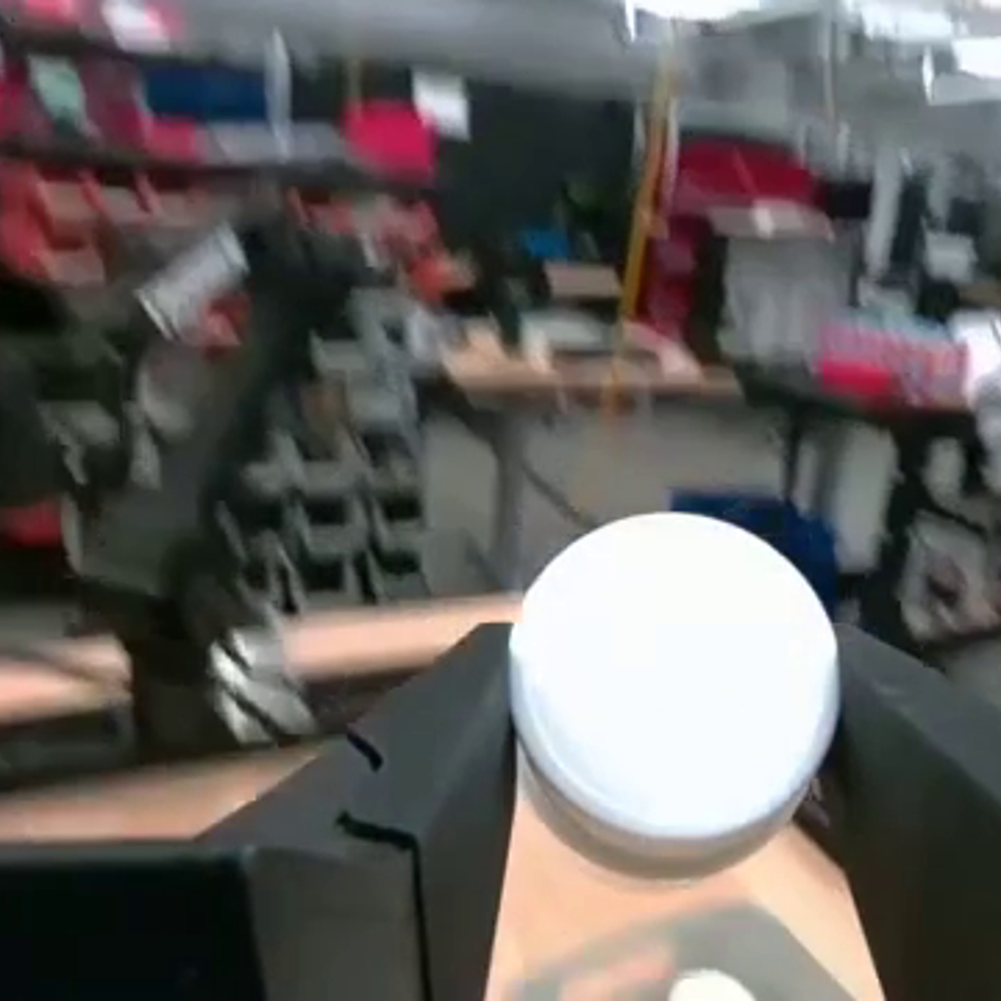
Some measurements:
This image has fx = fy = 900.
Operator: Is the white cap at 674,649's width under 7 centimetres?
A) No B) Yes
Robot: B) Yes
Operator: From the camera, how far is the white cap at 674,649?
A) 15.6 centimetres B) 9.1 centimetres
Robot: B) 9.1 centimetres
